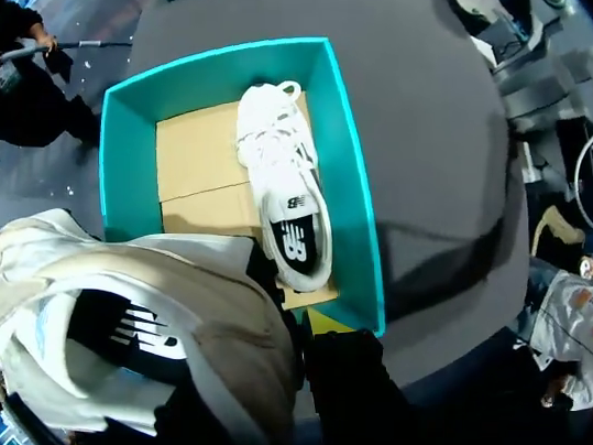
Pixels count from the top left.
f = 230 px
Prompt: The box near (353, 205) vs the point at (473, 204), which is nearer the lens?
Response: the box near (353, 205)

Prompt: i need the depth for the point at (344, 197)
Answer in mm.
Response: 278mm

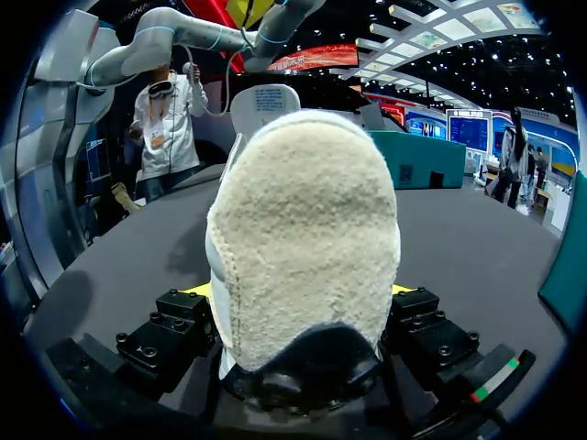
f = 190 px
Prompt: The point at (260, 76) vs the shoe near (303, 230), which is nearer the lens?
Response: the shoe near (303, 230)

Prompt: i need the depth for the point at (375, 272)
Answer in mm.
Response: 56mm

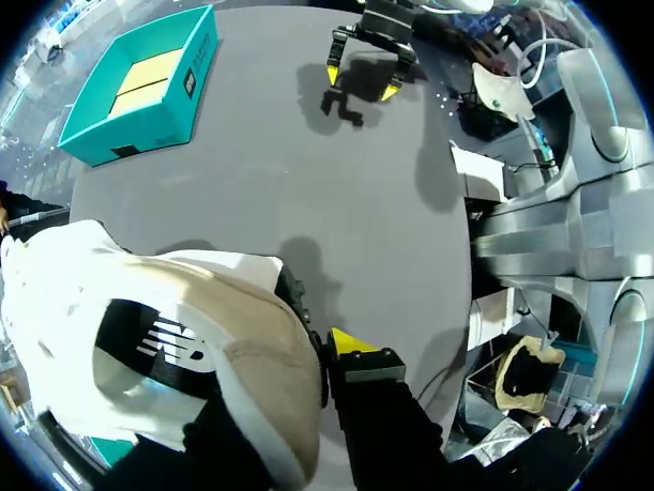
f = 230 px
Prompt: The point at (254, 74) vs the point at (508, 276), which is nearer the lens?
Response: the point at (254, 74)

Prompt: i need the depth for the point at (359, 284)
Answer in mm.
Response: 406mm

